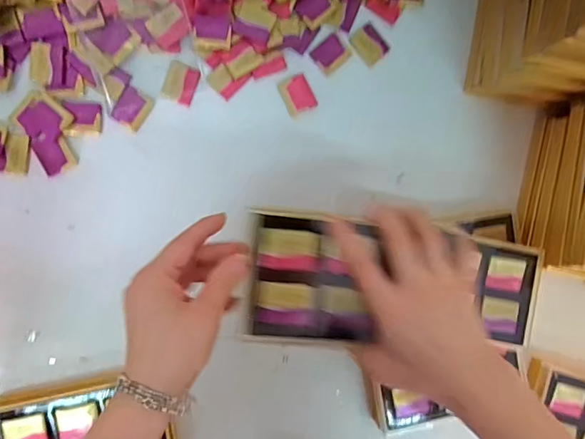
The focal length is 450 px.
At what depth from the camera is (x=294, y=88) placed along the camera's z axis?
496mm

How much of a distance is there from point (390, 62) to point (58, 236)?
408mm

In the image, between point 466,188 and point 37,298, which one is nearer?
point 37,298

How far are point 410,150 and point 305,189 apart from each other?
0.127 m

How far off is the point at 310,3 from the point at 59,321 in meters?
0.435

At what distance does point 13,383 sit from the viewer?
0.464 metres

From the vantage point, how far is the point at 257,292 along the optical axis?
0.350 metres

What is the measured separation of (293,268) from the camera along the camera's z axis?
1.166ft

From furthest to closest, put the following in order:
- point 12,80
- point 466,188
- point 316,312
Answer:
point 466,188 → point 12,80 → point 316,312

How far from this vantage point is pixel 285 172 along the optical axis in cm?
51.5

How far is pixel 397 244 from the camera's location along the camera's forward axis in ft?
1.101

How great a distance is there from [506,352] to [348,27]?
1.322ft

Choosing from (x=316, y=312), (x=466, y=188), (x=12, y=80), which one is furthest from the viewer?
(x=466, y=188)

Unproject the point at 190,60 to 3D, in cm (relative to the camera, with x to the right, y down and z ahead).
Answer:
(-11.0, -17.2, 48.2)

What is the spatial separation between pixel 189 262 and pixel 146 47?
27.1 cm

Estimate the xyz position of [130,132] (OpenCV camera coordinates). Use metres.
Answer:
(-0.173, -0.092, 0.476)

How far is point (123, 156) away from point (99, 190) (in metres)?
0.044

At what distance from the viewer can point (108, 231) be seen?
480 millimetres

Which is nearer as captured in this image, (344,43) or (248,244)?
(248,244)

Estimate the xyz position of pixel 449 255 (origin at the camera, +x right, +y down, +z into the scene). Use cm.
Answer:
(11.7, 2.7, 33.2)

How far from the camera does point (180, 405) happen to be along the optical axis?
289 millimetres

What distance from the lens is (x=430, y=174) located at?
1.690 feet

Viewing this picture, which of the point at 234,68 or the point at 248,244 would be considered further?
the point at 234,68
